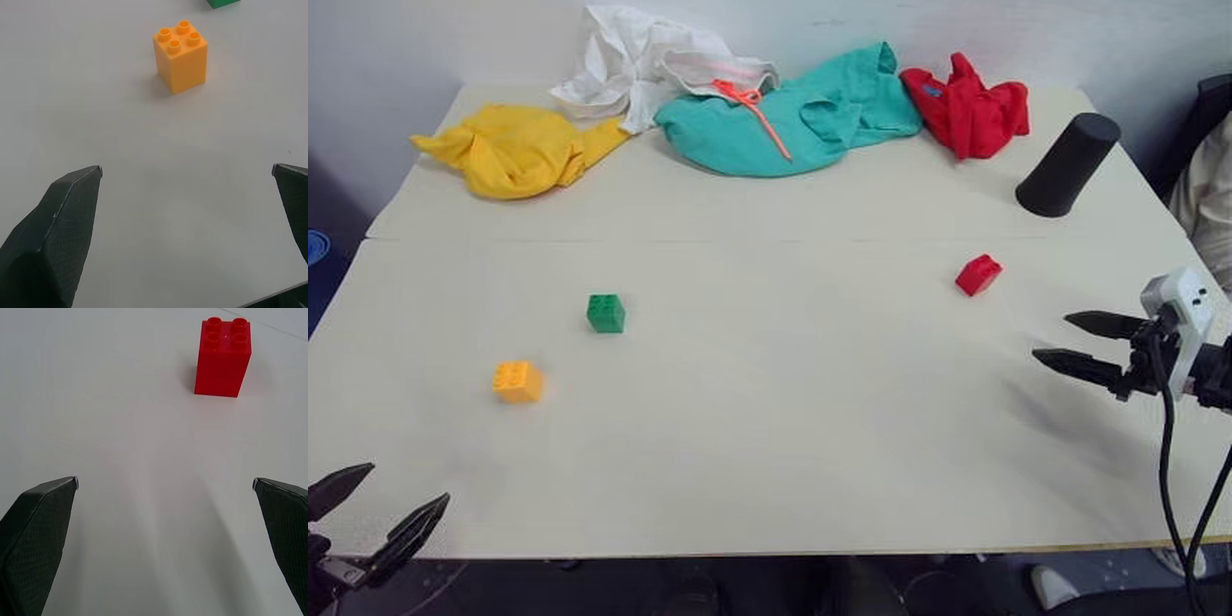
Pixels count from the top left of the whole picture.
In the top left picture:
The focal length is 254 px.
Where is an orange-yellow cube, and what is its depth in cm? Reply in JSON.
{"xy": [181, 55], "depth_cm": 18.2}
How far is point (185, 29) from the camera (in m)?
0.188
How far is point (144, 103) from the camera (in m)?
0.206
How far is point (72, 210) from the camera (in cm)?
6.9
